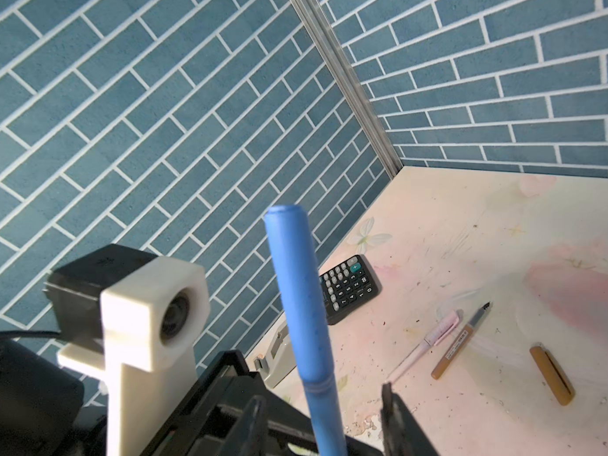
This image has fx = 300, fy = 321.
Applying a synthetic depth-of-field filter focused right near the lens, which would lose more detail, the pale pink pen near (436, 334) or the blue pen near (288, 227)?
the pale pink pen
A time-of-flight sensor at the camera times light round trips. Which gives the shorter round trip: the pale pink pen near (436, 334) or the blue pen near (288, 227)?
the blue pen
Suppose a pointer is wrongly resting on the pale pink pen near (436, 334) instead of the blue pen near (288, 227). To fix it, should it slide right or left in the picture?
left
To approach the blue pen near (288, 227) from the side facing the pale pink pen near (436, 334), do I come in from the right or left, in the camera view?
right
Sweeping your gaze down the frame from its upper edge, which would you notice first, the blue pen near (288, 227) or the pale pink pen near (436, 334)?
the blue pen
